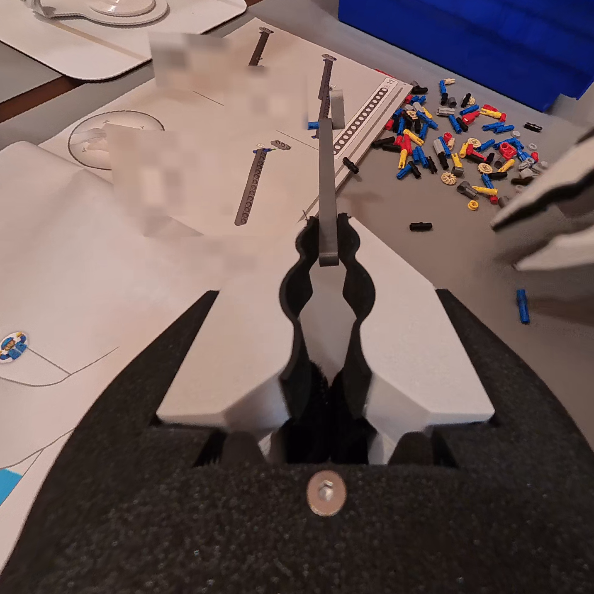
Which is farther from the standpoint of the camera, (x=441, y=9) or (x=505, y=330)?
(x=441, y=9)

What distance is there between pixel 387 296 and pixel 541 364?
167 mm

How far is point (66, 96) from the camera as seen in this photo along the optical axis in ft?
0.903

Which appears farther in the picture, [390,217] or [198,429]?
[390,217]

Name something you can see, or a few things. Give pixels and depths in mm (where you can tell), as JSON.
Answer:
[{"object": "blue bin", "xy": [473, 4], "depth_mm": 274}, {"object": "open instruction booklet", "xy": [210, 138]}, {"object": "long grey beam", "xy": [325, 181], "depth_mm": 158}, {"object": "grey table", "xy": [580, 401], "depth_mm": 186}, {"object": "loose blue pin", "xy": [522, 306], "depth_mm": 206}]

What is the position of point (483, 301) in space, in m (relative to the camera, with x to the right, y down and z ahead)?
(0.127, 0.002, 0.212)

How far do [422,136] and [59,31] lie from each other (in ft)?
1.140

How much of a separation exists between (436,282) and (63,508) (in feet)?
0.685

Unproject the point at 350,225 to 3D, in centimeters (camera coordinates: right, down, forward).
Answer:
(2.2, -2.8, 12.4)

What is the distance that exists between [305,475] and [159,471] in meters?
0.025

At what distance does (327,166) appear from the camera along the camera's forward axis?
6.49 inches

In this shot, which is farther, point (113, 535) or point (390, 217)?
point (390, 217)

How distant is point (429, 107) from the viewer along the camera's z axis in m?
0.303

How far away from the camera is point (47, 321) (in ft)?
0.601

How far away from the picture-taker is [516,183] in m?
0.260

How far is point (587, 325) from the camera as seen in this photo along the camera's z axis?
0.680 ft

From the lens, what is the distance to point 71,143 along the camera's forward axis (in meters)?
0.245

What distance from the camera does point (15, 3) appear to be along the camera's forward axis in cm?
32.2
